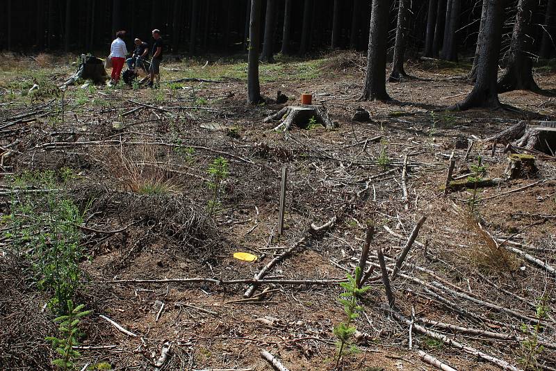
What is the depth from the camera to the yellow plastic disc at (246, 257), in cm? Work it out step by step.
Opposite edges: (233, 255), (257, 258)
Physical span across the line of sight ≈ 23.4 cm
Span in the image = √((257 − 233)² + (258 − 255)²) = 24 px
Focal length ≈ 540 px
Distance = focal length × physical span / span in the image = 540 × 23.4 / 24 = 526.5 cm
